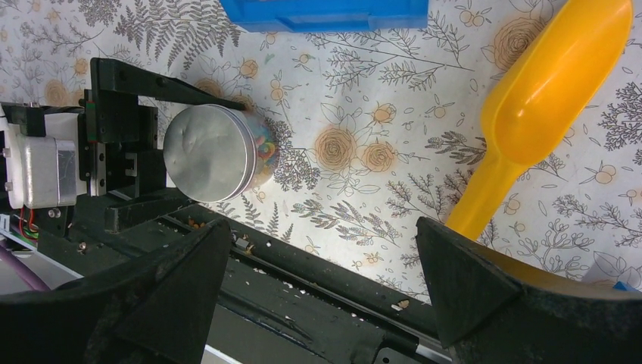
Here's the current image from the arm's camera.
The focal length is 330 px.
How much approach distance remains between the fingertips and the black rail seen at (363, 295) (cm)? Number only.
5.0
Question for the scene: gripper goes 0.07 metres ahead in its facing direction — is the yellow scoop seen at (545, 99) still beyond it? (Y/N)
Y
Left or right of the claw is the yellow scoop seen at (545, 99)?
right
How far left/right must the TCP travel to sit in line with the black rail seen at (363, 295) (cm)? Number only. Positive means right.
4.3
